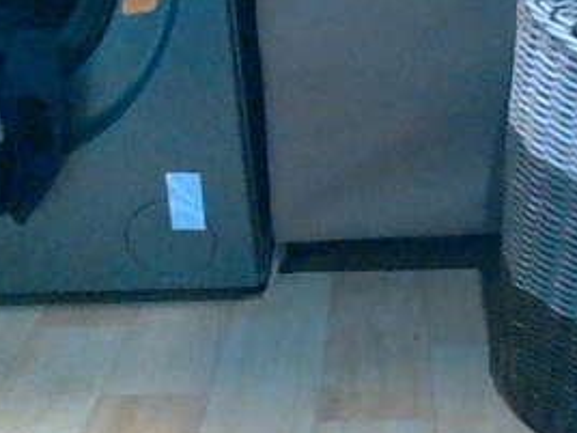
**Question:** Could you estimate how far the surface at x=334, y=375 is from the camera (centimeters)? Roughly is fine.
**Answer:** 100 centimeters

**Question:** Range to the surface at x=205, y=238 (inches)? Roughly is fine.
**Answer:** 44 inches

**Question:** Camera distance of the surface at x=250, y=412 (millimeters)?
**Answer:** 959 millimeters

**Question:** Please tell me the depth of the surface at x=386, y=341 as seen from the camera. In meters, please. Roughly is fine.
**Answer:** 1.06 meters

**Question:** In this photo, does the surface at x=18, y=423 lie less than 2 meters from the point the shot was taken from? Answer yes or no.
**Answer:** yes

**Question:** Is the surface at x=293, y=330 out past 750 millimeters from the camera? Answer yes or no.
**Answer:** yes

